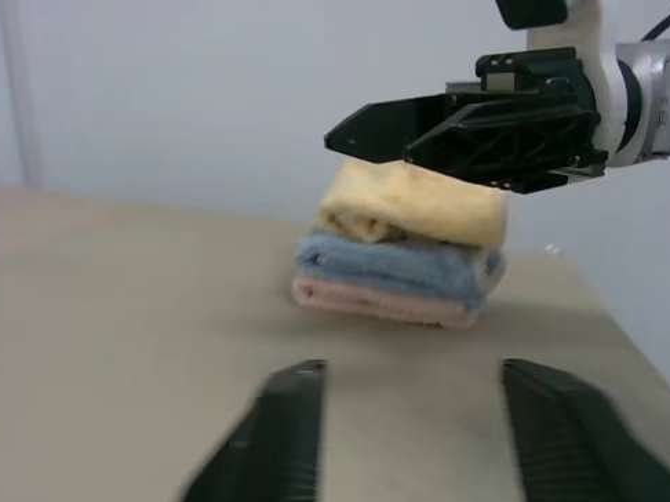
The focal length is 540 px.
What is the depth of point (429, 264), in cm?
38.5
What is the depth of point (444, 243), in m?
0.393
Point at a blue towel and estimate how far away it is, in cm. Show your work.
Pixel: (462, 275)
Edge pixels: (296, 253), (497, 281)
Span in pixels = √((497 − 296)² + (281 − 253)²) = 203 px
True span ≈ 15.4 cm
Depth = focal length × true span ÷ span in pixels = 540 × 15.4 ÷ 203 = 41.0 cm
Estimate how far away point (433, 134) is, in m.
0.231
